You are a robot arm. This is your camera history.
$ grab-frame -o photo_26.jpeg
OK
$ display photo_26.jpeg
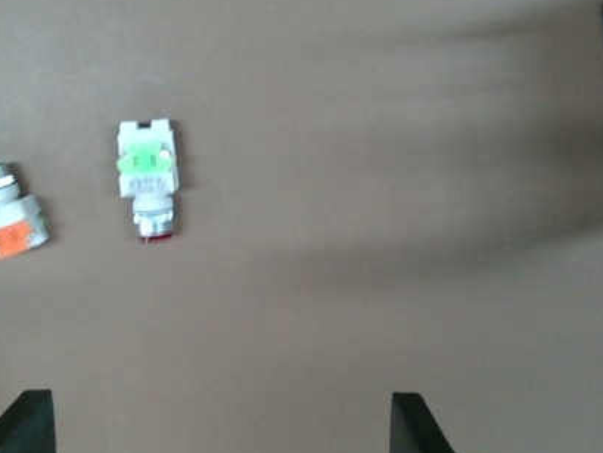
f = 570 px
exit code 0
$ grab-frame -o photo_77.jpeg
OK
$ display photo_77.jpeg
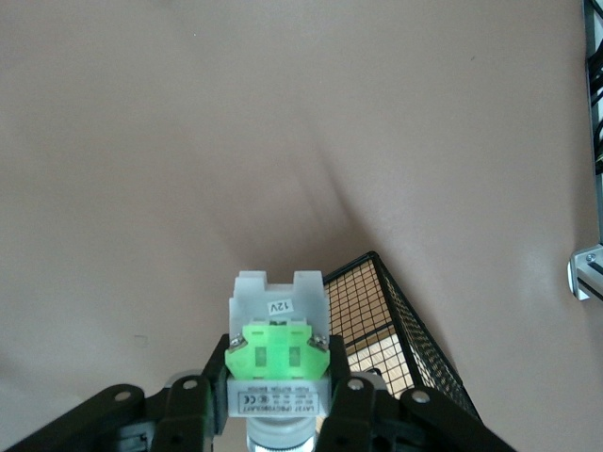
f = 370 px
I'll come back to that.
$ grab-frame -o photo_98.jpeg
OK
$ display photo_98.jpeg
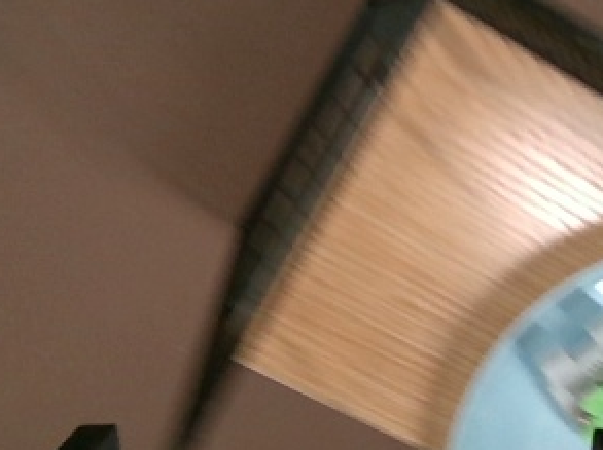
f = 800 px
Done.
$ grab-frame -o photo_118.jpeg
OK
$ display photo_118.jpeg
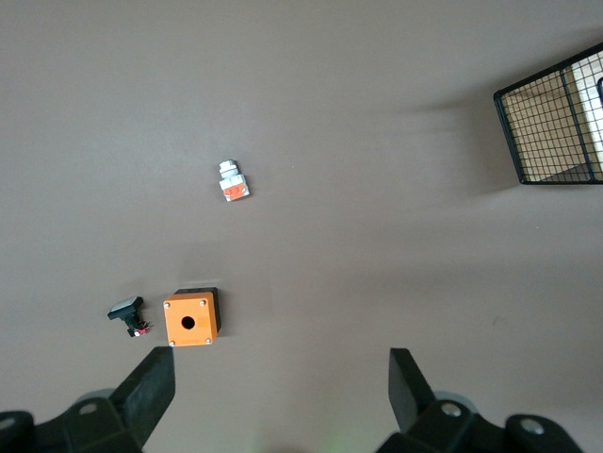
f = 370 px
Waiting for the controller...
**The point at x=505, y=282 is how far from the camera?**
Around 25.0 inches.

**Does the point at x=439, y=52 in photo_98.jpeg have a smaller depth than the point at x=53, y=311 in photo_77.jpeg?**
Yes.

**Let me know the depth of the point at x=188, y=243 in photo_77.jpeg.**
Around 20.2 inches.

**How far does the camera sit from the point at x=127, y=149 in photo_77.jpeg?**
Around 18.1 inches.

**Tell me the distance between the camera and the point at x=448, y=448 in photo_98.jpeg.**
Around 12.4 inches.

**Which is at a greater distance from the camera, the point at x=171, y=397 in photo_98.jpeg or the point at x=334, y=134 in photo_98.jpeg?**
The point at x=171, y=397 in photo_98.jpeg.

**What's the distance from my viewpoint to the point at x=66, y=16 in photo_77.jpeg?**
Around 15.8 inches.

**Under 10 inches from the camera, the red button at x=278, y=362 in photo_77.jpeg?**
Yes.

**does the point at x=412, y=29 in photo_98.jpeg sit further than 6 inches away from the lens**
Yes.

